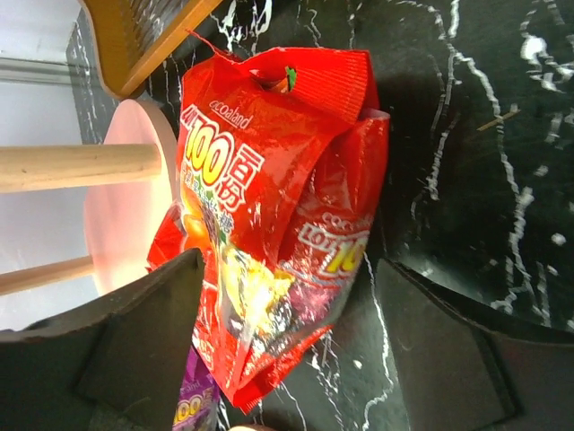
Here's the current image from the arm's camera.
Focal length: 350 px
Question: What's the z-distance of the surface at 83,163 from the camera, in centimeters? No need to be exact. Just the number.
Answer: 25

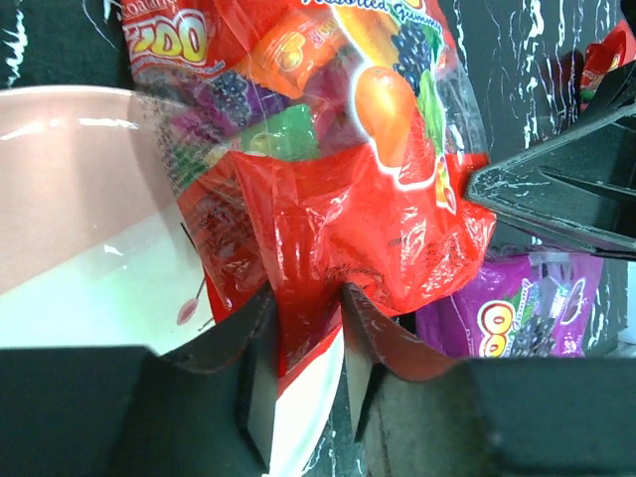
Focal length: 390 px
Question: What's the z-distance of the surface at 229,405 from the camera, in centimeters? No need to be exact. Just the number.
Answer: 5

